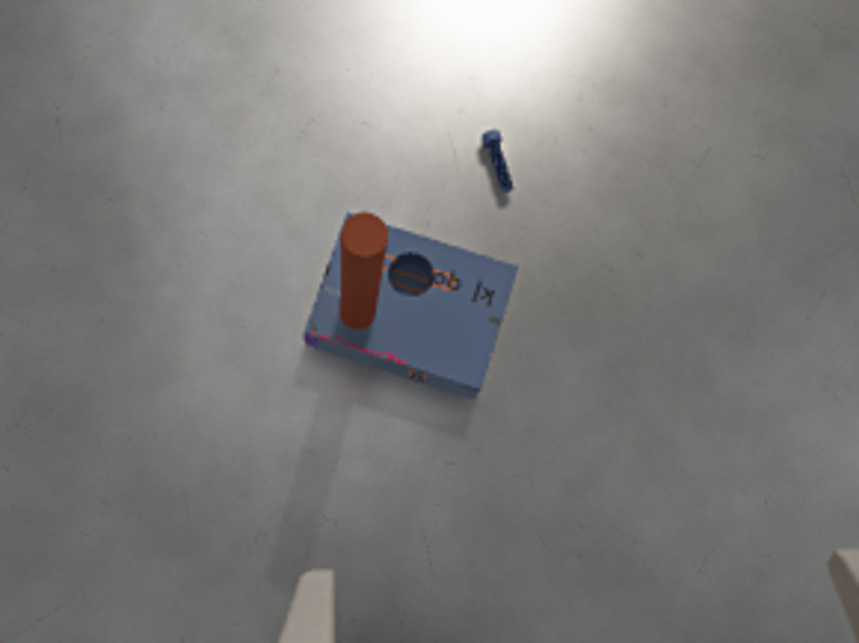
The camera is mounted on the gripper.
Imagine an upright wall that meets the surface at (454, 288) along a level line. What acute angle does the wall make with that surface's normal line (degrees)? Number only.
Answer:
0
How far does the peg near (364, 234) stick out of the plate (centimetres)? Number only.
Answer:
7
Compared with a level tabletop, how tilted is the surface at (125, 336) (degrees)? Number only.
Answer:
0
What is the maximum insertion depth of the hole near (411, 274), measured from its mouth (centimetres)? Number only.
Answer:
1
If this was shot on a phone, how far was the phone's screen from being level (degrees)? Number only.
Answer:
18
